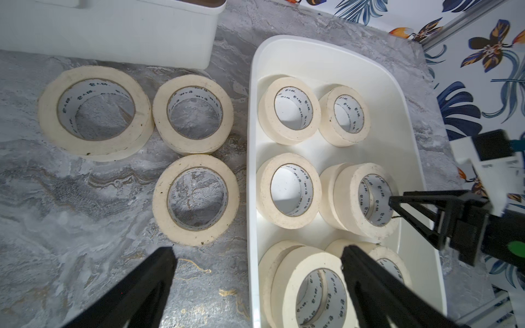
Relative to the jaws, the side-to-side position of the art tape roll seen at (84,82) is 22 centimeters to the left.
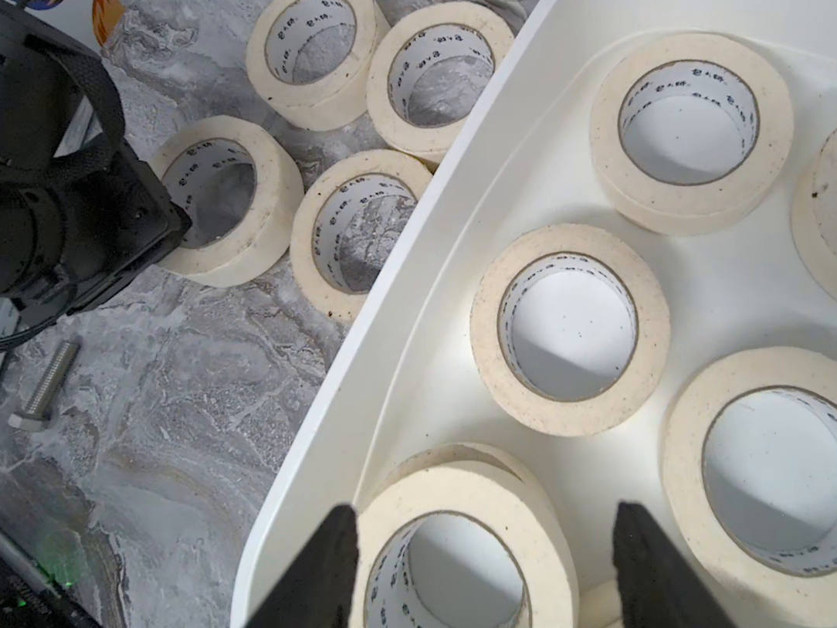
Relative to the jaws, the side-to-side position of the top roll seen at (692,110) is 14 centimeters to the right.
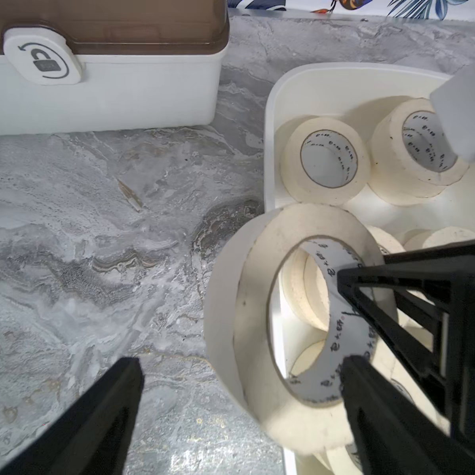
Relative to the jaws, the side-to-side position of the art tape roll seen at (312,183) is 9 centimeters to the right.
